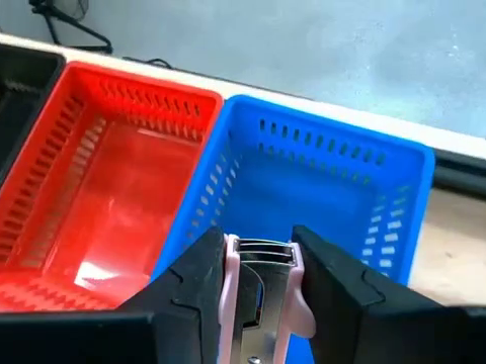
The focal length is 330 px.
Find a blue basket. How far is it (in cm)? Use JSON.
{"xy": [297, 168], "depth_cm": 22.1}
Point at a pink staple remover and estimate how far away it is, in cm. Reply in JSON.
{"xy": [265, 312], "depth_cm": 8.7}
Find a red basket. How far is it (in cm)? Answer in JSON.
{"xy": [67, 246], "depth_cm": 23.2}
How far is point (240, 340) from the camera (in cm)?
8.8
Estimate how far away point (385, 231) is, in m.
0.18
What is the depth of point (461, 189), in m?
0.20
